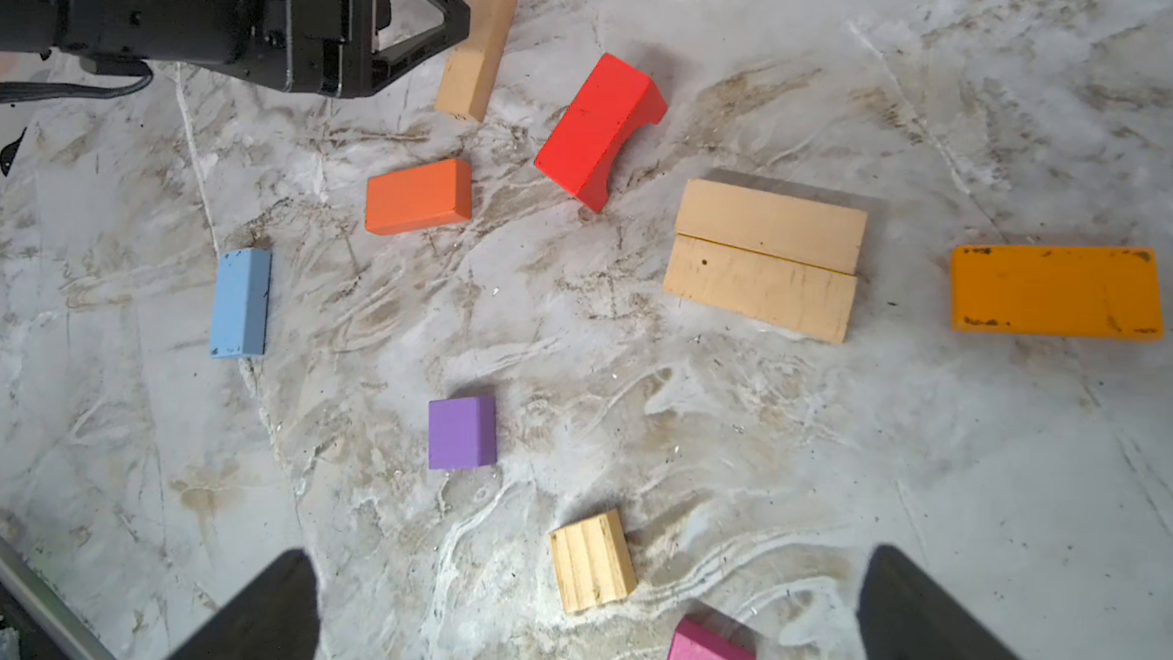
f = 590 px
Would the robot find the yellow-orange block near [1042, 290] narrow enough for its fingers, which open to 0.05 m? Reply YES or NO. YES
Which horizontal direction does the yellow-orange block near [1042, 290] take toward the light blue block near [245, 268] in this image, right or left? left
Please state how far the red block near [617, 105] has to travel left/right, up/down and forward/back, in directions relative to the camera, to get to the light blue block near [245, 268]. left: 0.220 m, down: 0.072 m, forward: 0.090 m
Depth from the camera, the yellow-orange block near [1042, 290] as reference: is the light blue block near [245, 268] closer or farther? farther
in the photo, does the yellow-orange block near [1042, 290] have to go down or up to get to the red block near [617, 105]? up
